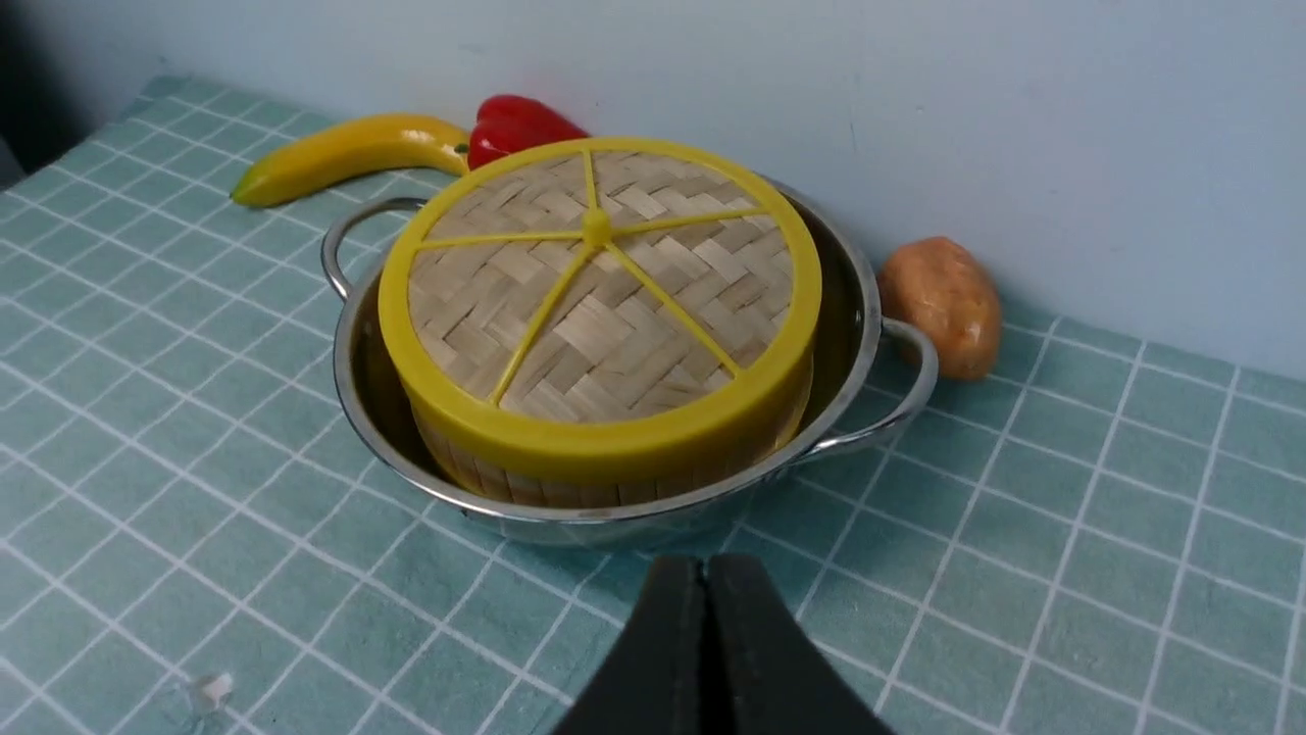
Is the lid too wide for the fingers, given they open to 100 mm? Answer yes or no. Yes.
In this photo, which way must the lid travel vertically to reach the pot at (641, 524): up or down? down
